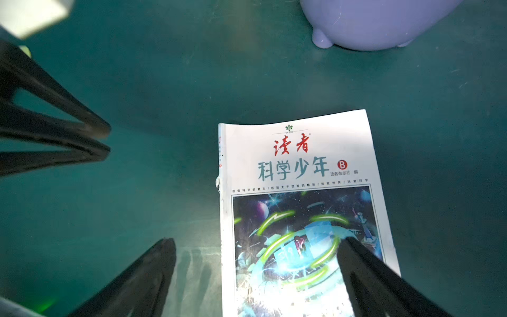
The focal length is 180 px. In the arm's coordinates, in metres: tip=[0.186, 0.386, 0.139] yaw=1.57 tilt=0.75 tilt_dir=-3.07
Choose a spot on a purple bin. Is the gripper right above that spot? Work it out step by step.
Purple bin: pixel (356, 24)
Spot straight below the gripper: (260, 227)
Error right in the image ≈ 0.120 m
Error up in the image ≈ 0.221 m
Image right, in the arm's axes = (cos(yaw), sin(yaw)) = (cos(1.57), sin(1.57)) = (0.001, 1.000)
Image up, in the arm's axes = (-sin(yaw), cos(yaw)) = (-1.000, 0.001)
Move = error right × image right + error up × image up = 0.120 × (0.001, 1.000) + 0.221 × (-1.000, 0.001) = (-0.221, 0.120) m
New position = tip + move = (0.186, 0.386) + (-0.221, 0.120) = (-0.035, 0.506) m
Distance to move = √((-0.221)² + 0.120²) = 0.251 m
Lined up (within 0.02 m)? 0.251 ≥ 0.02, so no
